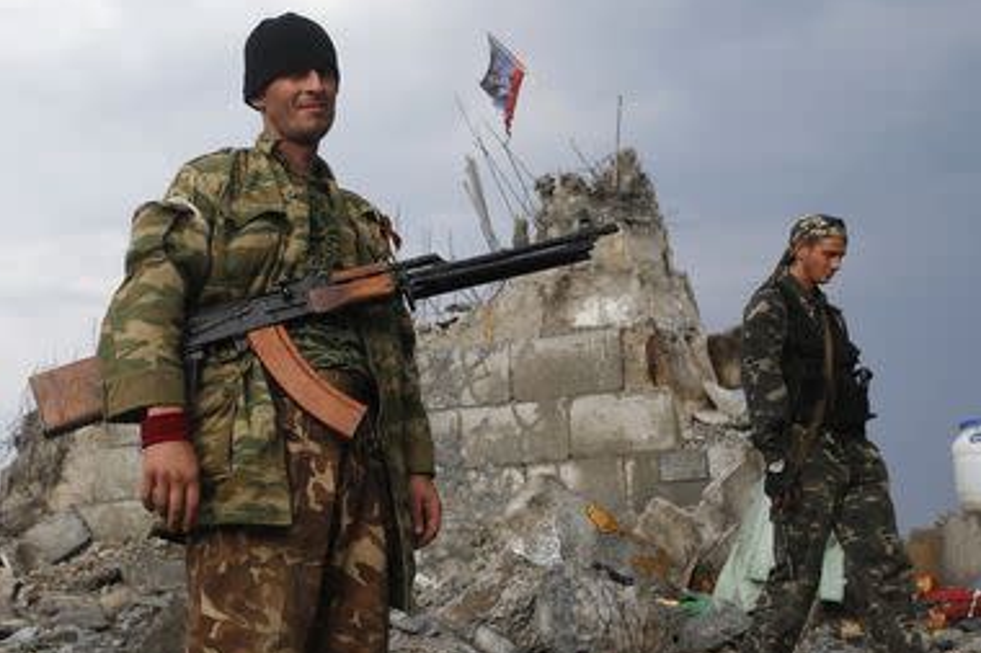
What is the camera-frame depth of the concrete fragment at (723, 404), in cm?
796.1
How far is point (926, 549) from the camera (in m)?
7.227
